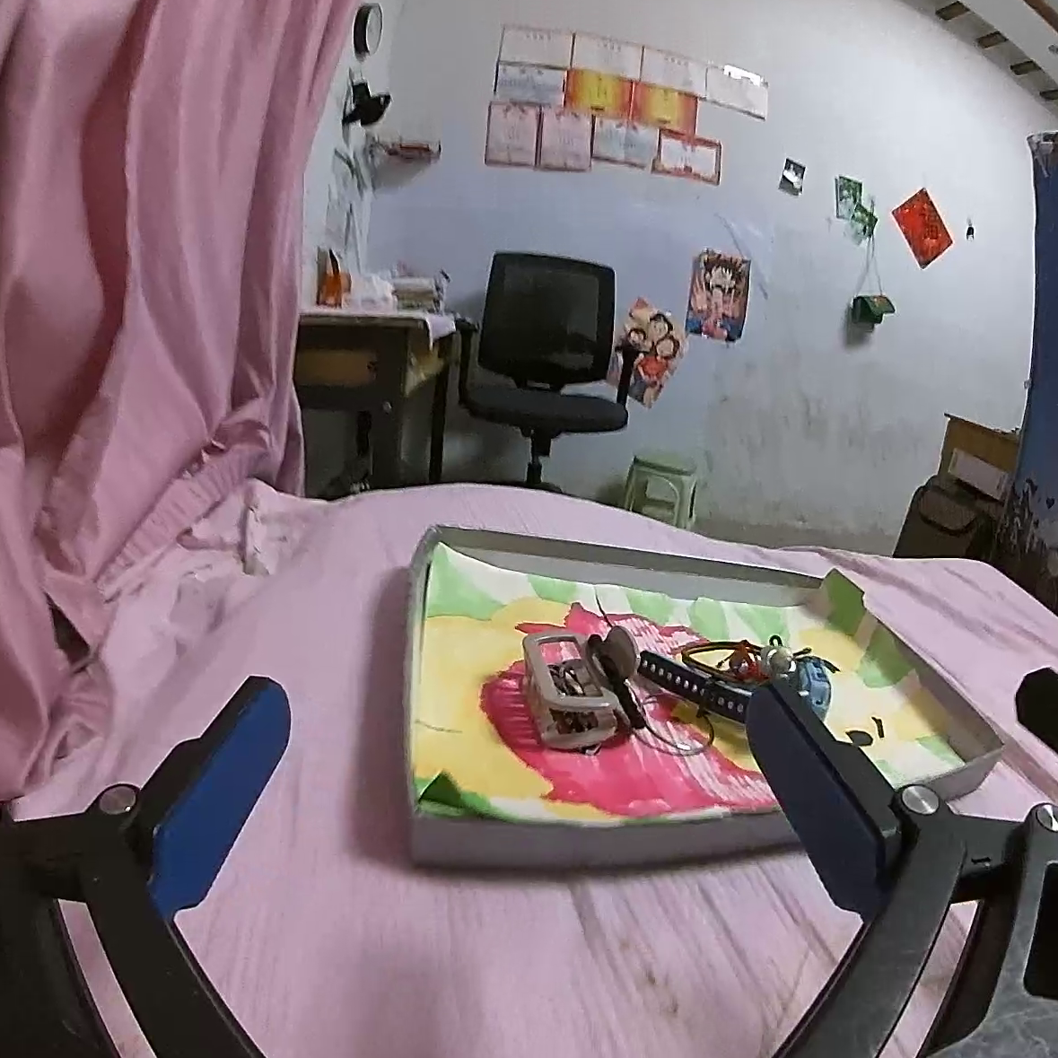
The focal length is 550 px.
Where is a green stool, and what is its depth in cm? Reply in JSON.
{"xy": [660, 489], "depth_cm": 195.4}
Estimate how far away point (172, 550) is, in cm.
58.1
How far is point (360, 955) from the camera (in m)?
0.125
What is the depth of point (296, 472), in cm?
95.7
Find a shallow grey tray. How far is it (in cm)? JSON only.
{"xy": [455, 842], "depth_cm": 15.9}
